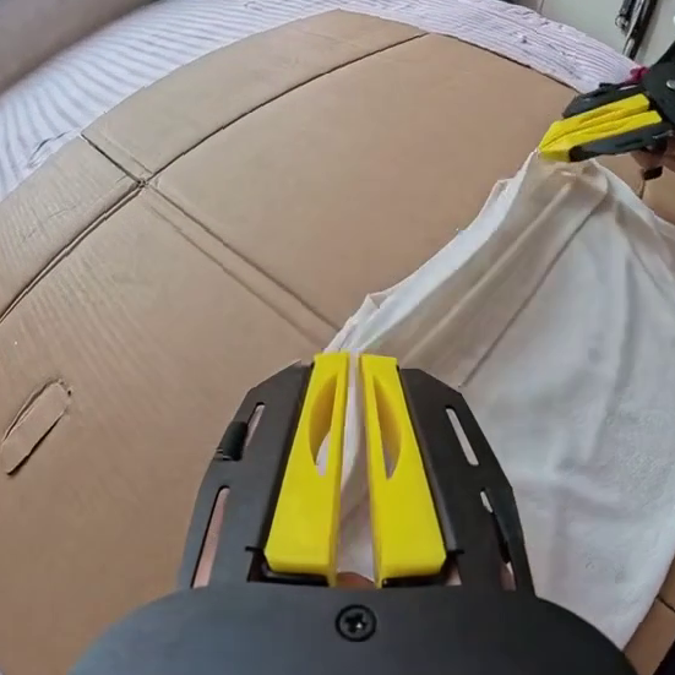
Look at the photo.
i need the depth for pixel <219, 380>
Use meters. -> 0.391 m
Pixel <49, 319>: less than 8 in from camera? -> no
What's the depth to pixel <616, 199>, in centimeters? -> 49.5 cm
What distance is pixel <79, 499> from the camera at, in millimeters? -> 326 mm
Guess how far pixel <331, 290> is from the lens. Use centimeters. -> 43.9 cm
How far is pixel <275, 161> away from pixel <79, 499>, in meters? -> 0.593 m
